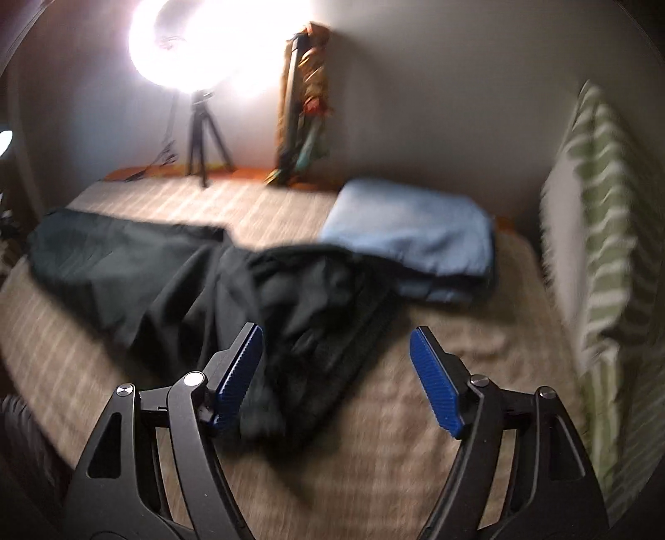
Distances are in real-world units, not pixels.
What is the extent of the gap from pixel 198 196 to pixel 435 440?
1.815ft

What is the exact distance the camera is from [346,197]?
1.426ft

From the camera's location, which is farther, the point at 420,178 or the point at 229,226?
the point at 420,178

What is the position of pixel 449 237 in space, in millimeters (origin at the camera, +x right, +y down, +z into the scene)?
(168, -42, 340)

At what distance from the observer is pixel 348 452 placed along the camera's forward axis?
0.627 feet

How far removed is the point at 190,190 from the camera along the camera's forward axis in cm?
46.4

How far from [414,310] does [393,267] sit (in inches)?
2.47

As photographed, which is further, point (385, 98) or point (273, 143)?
point (273, 143)

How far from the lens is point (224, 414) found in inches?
2.50

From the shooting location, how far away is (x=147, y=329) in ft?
0.677

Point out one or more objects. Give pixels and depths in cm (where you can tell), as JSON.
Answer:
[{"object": "tripod", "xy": [204, 137], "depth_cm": 46.4}, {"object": "folded blue cloth", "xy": [415, 232], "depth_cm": 35.2}, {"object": "green striped pillow", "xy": [602, 249]}]

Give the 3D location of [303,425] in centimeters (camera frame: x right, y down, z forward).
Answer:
(-2.5, 13.3, 18.3)

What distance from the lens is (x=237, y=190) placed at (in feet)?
1.532

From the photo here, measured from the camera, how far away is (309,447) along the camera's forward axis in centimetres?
19.3

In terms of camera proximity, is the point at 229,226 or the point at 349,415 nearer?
the point at 349,415

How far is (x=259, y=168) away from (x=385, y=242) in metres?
0.371

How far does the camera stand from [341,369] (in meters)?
0.231

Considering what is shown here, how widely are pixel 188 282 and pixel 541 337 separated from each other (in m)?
0.500
